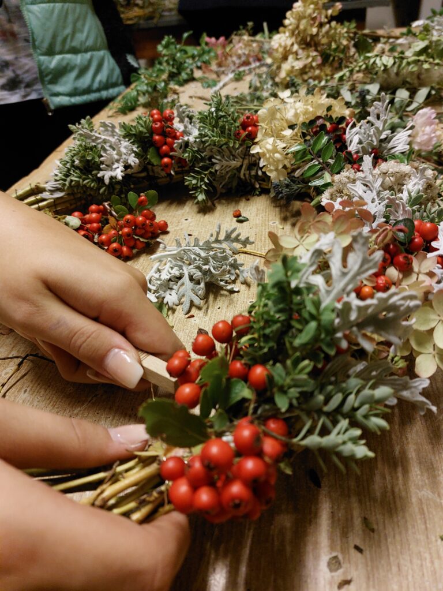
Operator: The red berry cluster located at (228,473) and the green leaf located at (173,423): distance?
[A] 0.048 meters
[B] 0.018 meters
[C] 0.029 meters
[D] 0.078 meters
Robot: C
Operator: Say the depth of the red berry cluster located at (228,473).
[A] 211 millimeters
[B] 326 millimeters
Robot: A
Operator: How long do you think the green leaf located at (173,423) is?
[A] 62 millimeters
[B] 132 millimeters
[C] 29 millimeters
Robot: C
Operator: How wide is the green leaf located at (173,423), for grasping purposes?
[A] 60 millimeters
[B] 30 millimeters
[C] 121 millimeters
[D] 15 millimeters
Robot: D
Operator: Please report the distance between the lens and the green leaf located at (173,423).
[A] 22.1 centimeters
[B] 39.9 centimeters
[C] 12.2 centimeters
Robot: A
